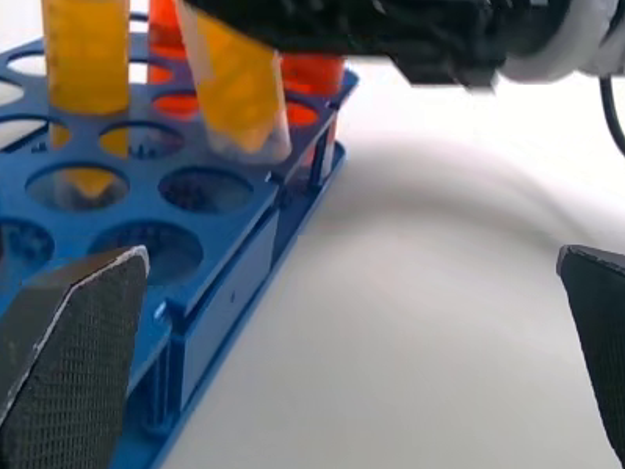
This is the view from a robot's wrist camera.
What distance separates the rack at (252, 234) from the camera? 0.185 meters
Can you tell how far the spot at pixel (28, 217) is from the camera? 0.163 meters
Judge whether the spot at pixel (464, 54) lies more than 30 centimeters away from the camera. no
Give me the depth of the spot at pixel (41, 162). 0.189 meters
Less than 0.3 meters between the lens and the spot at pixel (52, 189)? yes
